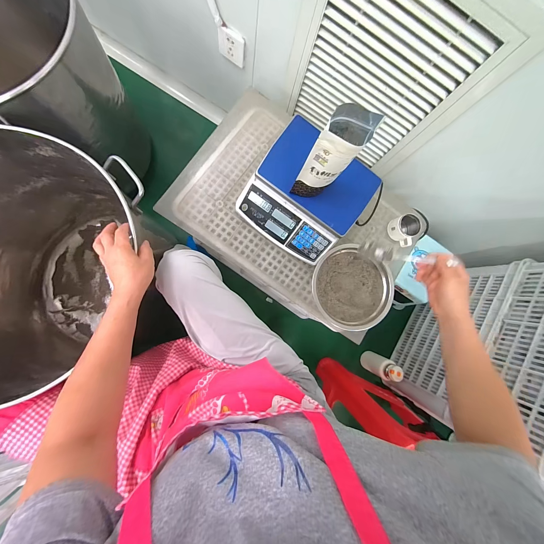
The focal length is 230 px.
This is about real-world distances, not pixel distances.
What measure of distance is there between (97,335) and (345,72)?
839 mm

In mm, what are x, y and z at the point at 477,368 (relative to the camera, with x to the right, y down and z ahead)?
(341, 159, 388)

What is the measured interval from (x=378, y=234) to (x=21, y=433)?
933 millimetres

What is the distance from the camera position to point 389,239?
0.718m

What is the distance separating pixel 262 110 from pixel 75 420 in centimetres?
80.2

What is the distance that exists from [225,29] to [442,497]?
1.059 m

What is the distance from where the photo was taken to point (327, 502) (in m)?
0.177

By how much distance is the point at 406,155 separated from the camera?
74.2 cm

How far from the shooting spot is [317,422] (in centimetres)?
24.0

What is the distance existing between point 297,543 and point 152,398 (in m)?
0.405

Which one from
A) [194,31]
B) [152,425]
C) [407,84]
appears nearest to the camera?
[152,425]

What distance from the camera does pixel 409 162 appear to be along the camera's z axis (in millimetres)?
1065

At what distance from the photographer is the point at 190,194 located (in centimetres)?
63.8

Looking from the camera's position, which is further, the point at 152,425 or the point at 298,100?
the point at 298,100

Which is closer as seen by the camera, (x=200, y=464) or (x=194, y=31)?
(x=200, y=464)

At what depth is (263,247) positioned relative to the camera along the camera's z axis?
658 mm

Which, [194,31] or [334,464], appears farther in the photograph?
[194,31]

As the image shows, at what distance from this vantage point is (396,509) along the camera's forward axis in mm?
184

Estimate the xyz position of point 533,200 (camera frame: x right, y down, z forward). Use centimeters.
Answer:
(88.7, -24.2, 79.2)

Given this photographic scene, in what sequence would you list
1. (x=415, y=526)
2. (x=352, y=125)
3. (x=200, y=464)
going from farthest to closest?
(x=352, y=125), (x=200, y=464), (x=415, y=526)

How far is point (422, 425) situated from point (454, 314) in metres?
0.551

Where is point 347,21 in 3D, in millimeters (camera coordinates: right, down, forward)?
(173, -574, 536)

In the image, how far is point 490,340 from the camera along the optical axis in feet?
2.410
